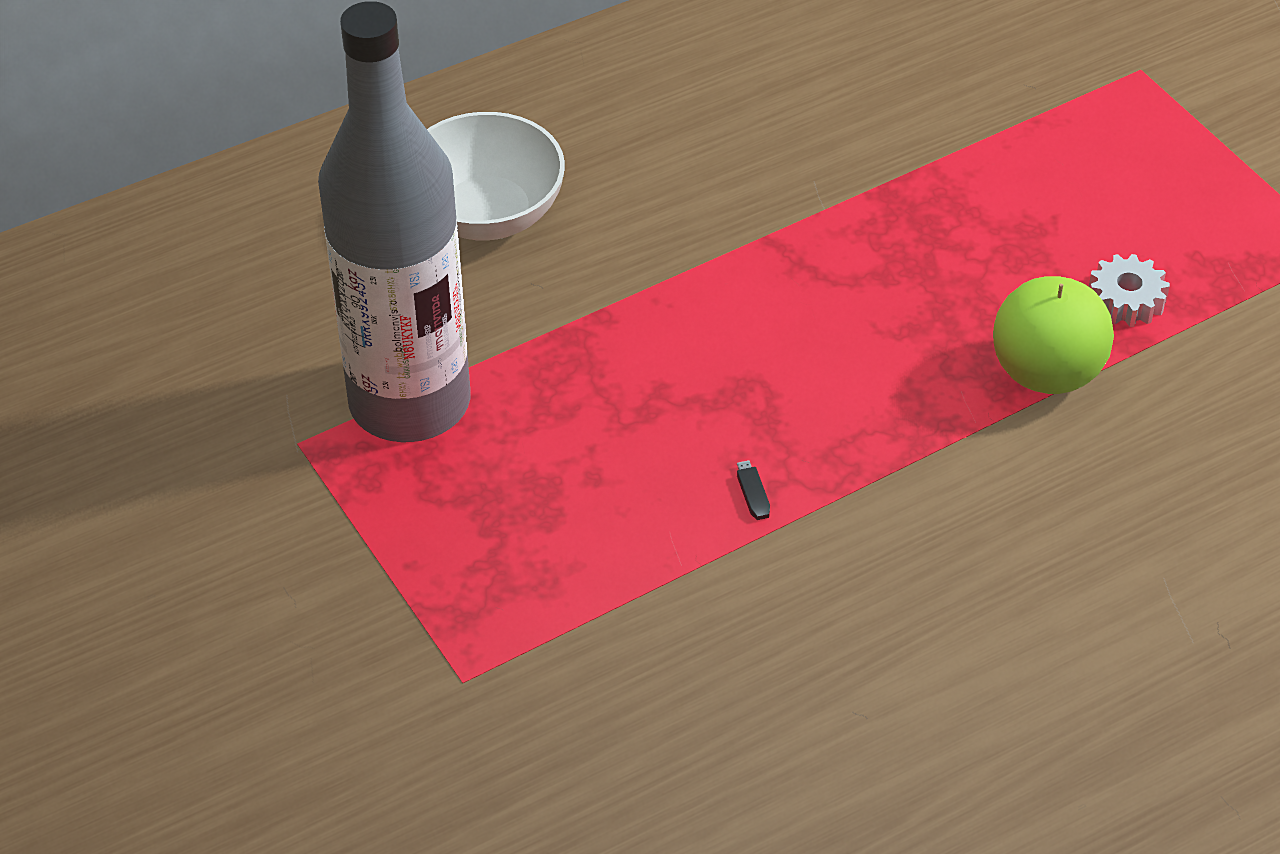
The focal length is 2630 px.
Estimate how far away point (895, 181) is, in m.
1.752
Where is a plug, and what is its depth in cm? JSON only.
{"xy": [753, 490], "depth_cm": 156.9}
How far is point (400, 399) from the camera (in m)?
1.574
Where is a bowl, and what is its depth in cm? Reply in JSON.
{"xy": [499, 172], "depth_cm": 175.2}
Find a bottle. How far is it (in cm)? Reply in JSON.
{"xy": [393, 247], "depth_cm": 147.8}
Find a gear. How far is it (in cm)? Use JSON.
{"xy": [1135, 280], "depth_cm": 167.6}
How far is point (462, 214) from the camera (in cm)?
172.9
